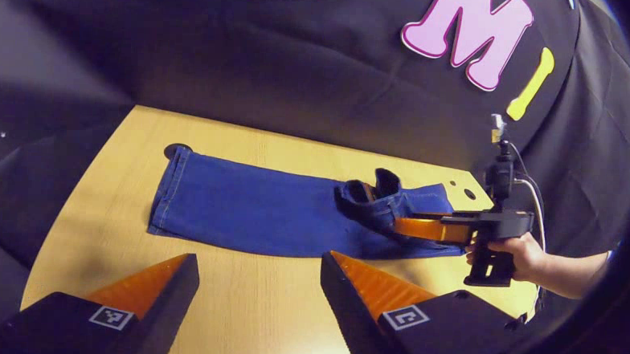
[request] Is the spot at [300, 30] nearer to the camera than the spot at [108, 296], or the other way round?
[reply] the spot at [108, 296]
